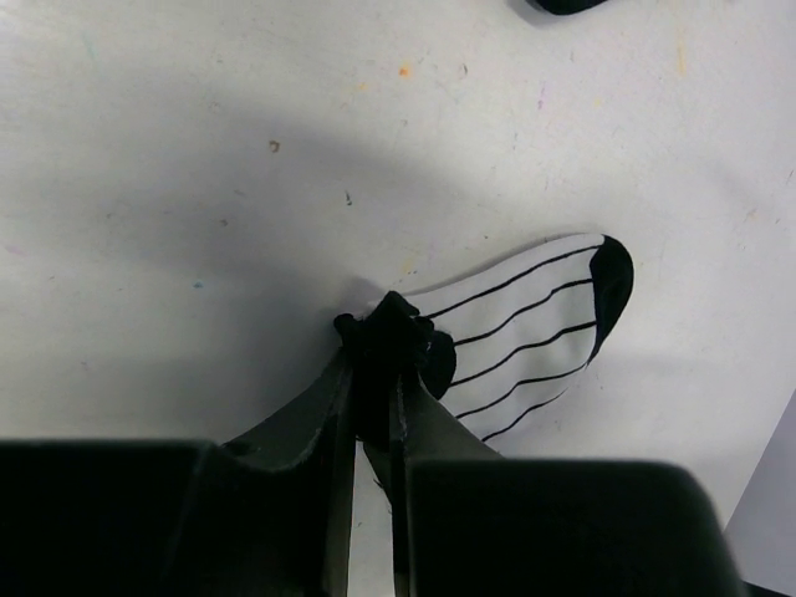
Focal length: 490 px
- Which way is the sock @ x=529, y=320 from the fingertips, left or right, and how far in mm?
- 60 mm right.
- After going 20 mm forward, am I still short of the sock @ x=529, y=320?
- Yes.
